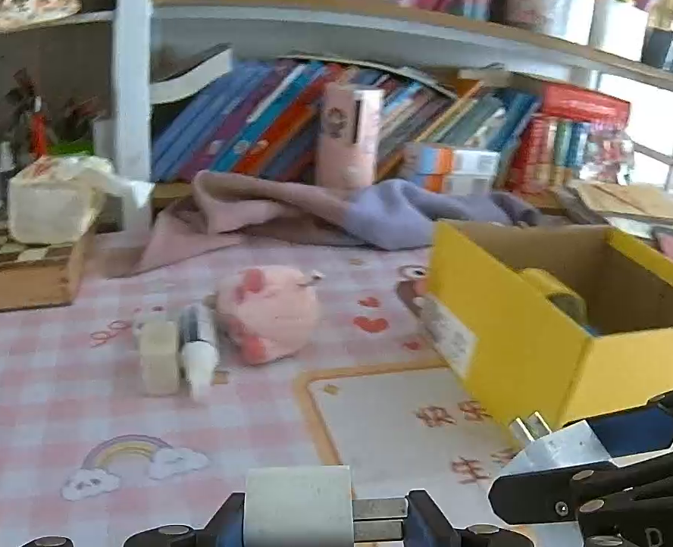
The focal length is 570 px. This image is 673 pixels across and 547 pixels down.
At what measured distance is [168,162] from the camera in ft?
2.69

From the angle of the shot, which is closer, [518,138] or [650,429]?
[650,429]

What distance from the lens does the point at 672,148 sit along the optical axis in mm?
948

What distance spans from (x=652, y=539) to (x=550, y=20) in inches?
33.50

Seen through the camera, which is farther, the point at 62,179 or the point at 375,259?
the point at 375,259

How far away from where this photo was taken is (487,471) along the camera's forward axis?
1.260ft

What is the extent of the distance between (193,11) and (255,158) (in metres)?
0.26

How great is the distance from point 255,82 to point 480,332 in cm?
54.0

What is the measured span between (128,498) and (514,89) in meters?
0.95

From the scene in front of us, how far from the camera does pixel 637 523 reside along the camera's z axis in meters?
0.11

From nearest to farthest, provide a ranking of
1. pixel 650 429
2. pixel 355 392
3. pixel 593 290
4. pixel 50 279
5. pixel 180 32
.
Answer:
pixel 650 429 → pixel 355 392 → pixel 50 279 → pixel 593 290 → pixel 180 32

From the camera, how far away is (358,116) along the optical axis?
0.77m

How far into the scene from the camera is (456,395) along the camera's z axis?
470 millimetres

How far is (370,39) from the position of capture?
95.3 centimetres

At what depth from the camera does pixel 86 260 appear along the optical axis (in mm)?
637

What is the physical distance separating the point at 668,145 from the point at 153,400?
104.1 cm

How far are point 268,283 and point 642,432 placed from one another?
1.076ft

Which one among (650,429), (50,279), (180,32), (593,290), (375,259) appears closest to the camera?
(650,429)

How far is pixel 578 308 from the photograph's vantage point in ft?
1.71

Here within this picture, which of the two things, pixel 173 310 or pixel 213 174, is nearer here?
pixel 173 310

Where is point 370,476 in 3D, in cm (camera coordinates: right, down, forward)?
(2.4, 13.8, 37.1)

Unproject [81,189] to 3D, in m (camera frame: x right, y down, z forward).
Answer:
(-0.269, -0.097, 0.560)

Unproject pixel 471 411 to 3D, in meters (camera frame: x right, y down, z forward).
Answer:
(0.112, 0.112, 0.450)
